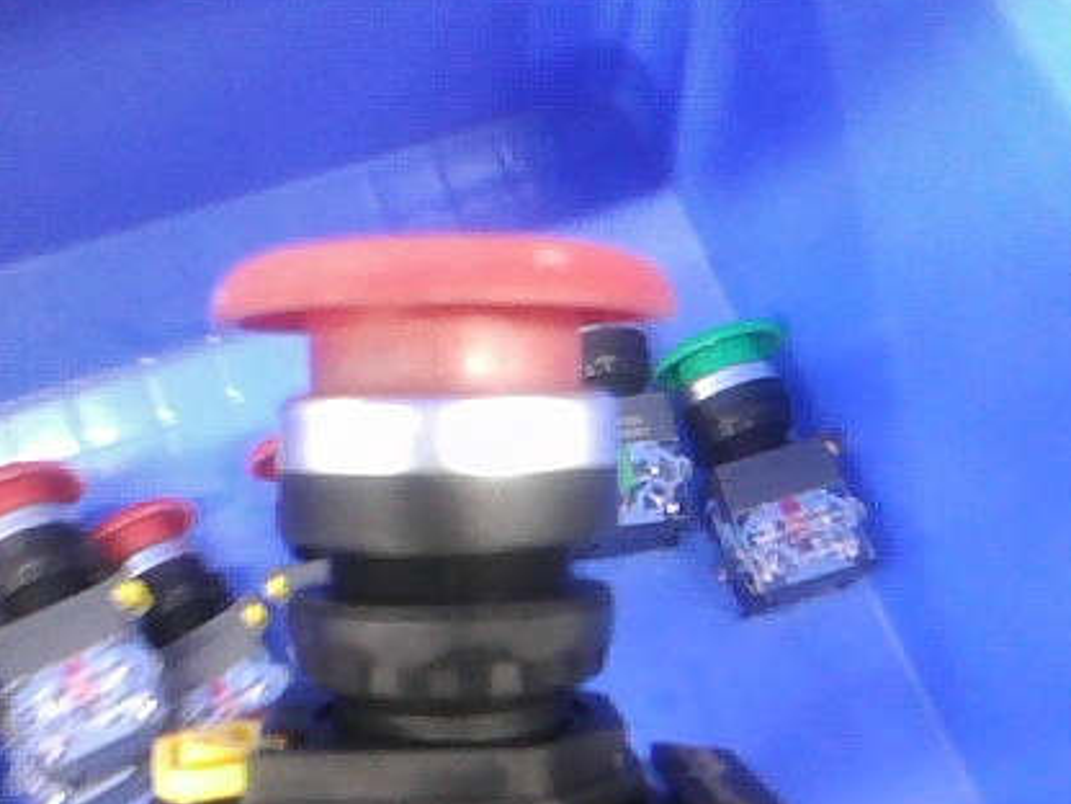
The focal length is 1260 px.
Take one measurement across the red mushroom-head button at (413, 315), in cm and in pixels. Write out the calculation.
Real size ≈ 3.6 cm
Edge pixels: (214, 318), (670, 312)
Size in the image = √((670 - 214)² + (318 - 312)²) = 456 px
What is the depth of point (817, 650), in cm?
36.0
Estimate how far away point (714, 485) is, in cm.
35.0
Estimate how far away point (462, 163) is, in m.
0.413
